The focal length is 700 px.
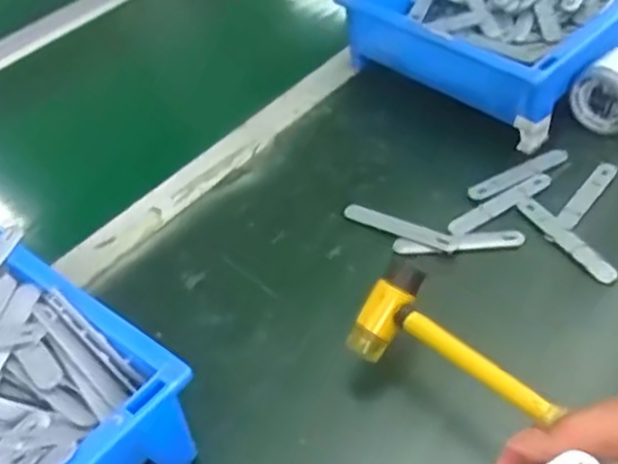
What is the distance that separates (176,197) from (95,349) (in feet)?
0.686

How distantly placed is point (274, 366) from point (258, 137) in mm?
253

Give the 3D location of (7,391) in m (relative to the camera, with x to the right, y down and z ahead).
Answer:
(-0.164, 0.087, 0.386)

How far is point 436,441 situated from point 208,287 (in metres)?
0.201

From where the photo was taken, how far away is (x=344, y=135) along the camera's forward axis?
0.617 metres

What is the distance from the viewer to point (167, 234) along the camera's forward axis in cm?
55.2

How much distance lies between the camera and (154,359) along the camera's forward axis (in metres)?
0.375

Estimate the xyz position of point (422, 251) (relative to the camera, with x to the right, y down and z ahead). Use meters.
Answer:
(0.083, 0.014, 0.512)

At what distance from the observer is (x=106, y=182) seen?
235.5cm

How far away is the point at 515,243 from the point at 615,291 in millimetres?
76

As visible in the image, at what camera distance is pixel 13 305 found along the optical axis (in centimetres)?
41.4

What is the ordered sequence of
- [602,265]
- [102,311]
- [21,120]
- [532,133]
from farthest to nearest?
[21,120]
[532,133]
[602,265]
[102,311]

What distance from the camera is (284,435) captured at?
0.431 metres

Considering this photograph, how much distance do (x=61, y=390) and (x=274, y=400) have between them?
0.127m

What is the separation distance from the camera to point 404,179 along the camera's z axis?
1.897ft

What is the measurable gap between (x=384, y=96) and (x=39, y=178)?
2.011m

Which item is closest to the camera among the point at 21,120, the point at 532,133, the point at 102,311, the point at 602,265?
the point at 102,311

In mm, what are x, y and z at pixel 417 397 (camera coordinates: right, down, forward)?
(67, 102, 434)

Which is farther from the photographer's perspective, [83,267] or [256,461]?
[83,267]

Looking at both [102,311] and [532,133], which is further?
[532,133]

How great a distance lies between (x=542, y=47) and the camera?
584 millimetres

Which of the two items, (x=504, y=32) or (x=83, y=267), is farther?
(x=504, y=32)

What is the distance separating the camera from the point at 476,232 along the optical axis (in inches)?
20.57
